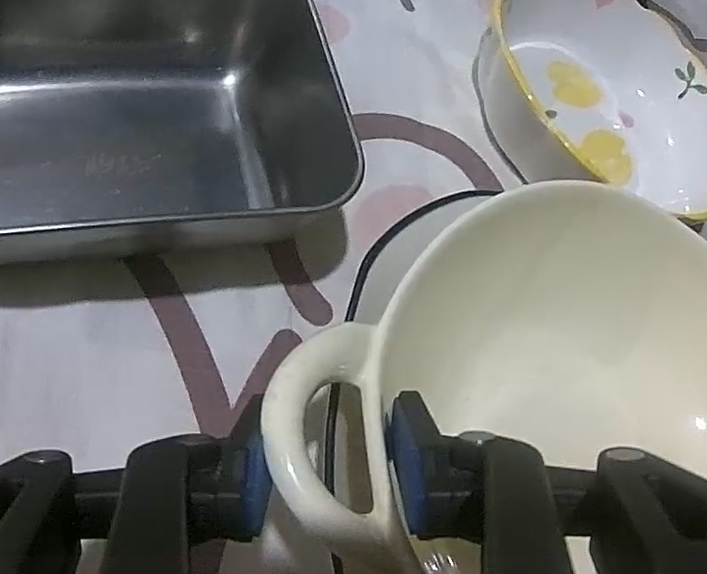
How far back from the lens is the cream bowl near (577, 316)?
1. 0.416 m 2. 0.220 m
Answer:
2
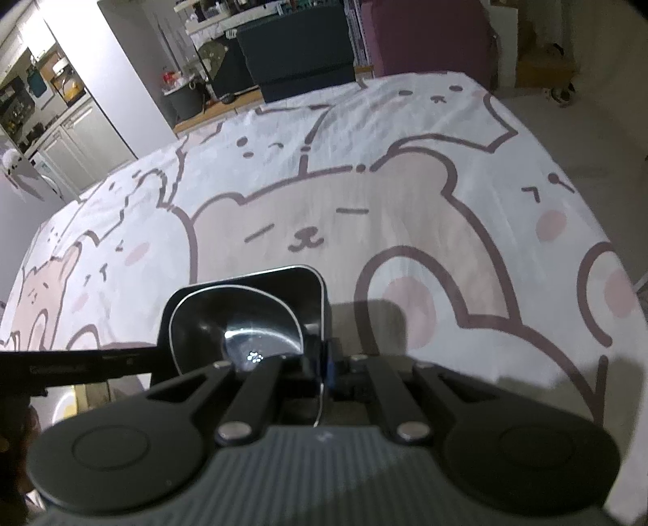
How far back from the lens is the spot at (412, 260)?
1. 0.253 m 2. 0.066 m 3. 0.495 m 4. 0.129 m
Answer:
1
